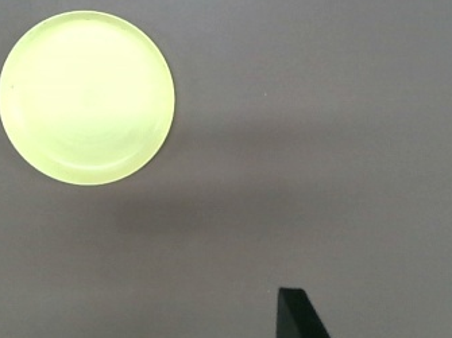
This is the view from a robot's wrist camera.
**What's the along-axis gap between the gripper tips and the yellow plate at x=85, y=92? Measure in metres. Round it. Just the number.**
0.41

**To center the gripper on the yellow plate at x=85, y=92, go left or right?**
left

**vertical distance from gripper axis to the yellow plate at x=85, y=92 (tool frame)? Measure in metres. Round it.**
0.03 up

